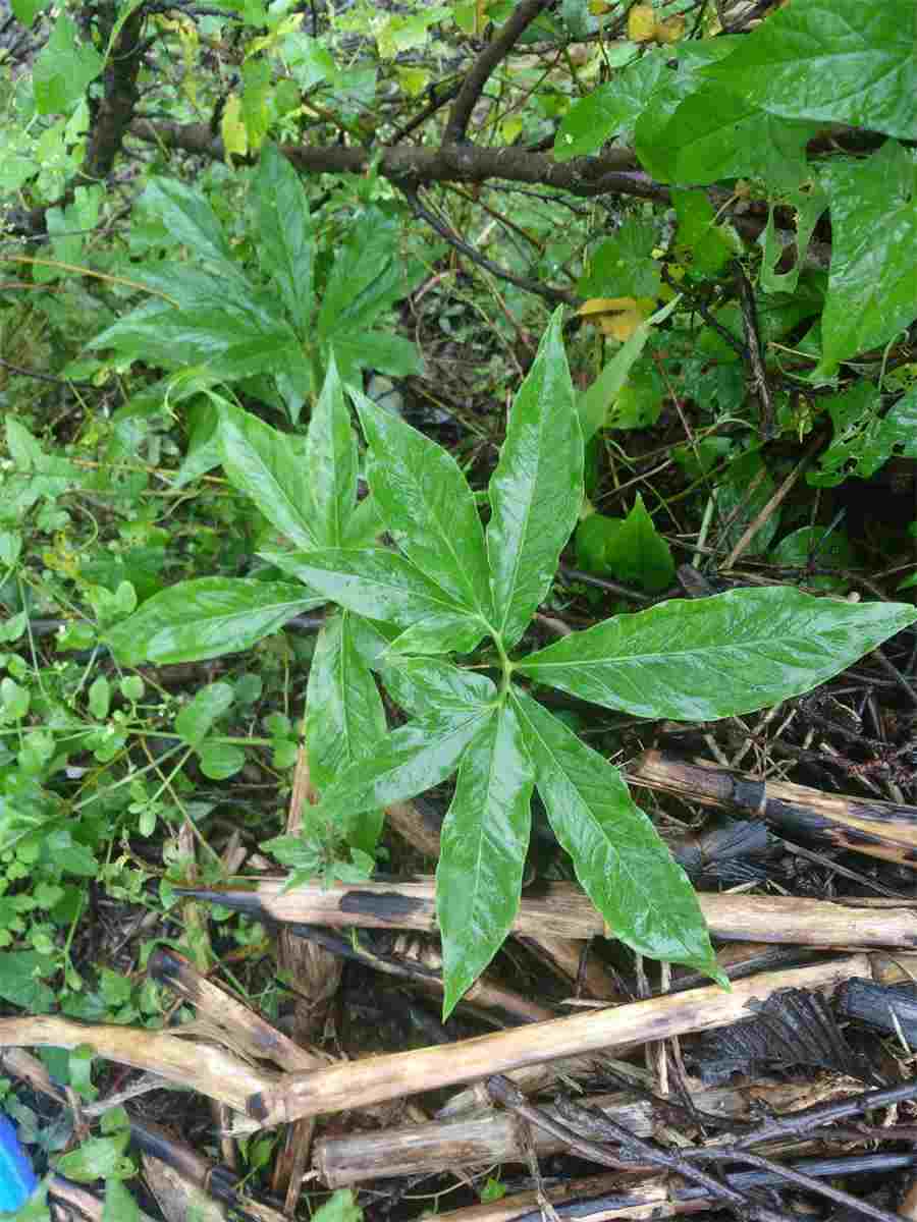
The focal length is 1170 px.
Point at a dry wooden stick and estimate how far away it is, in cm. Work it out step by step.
Location: (536, 1043)
Edges: (247, 1106), (868, 964)
Span in the image = sqrt((868 - 247)^2 + (1106 - 964)^2) = 637 px
True span: about 30.7 cm
Distance = focal length * true span / span in the image = 1170 * 30.7 / 637 = 56.4 cm
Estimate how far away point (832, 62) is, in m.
0.41
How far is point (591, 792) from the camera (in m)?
0.48
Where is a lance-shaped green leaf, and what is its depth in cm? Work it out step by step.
Location: (536, 488)
Edges: (508, 647), (560, 312)
Span in the image = sqrt((560 - 508)^2 + (647 - 312)^2) = 339 px
True span: about 14.2 cm
Distance = focal length * true span / span in the image = 1170 * 14.2 / 339 = 49.0 cm
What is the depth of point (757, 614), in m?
0.46
